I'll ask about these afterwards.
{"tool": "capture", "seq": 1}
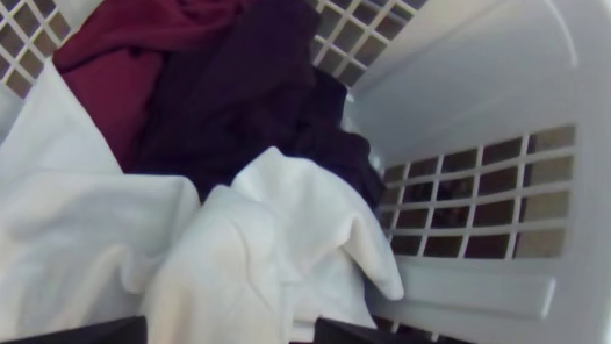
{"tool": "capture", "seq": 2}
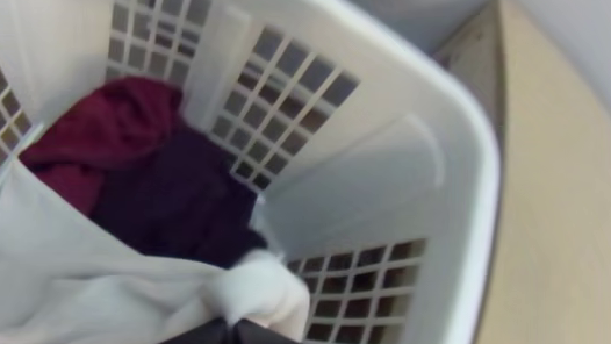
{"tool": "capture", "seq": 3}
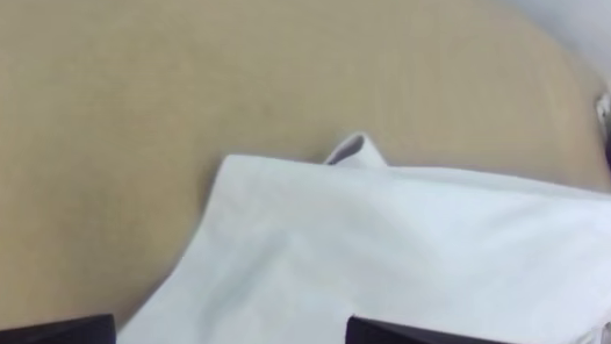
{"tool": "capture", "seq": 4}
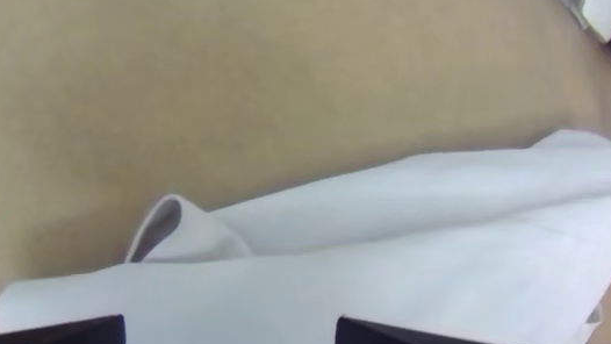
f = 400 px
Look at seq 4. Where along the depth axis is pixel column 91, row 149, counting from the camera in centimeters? 18.3
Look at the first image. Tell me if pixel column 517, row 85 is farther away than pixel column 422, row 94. No.
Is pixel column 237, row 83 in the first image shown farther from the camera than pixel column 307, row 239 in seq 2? No.
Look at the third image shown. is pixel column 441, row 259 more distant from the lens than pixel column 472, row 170 No.
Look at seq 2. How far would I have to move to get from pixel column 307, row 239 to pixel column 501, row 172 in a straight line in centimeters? 20.1
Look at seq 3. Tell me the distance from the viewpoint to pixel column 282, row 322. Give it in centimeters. 24.1
